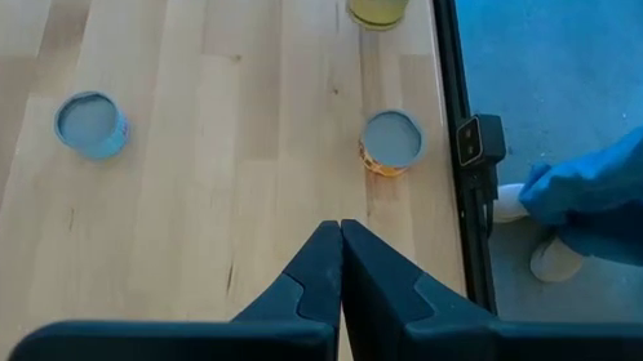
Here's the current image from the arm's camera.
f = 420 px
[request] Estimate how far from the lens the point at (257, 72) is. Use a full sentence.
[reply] The camera is separated from the point at (257, 72) by 0.481 metres.
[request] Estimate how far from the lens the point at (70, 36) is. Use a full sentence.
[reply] The camera is separated from the point at (70, 36) by 0.472 metres.
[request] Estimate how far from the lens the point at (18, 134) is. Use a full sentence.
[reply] The camera is separated from the point at (18, 134) by 0.432 metres.
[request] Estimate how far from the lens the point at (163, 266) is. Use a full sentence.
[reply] The camera is separated from the point at (163, 266) by 0.407 metres.
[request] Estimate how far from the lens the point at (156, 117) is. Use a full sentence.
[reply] The camera is separated from the point at (156, 117) by 0.452 metres.
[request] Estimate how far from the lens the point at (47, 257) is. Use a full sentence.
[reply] The camera is separated from the point at (47, 257) by 0.399 metres.
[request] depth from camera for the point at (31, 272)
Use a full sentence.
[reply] The photo places the point at (31, 272) at a depth of 0.393 metres.
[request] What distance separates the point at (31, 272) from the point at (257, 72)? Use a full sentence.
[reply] distance from the point at (31, 272) to the point at (257, 72) is roughly 0.314 metres
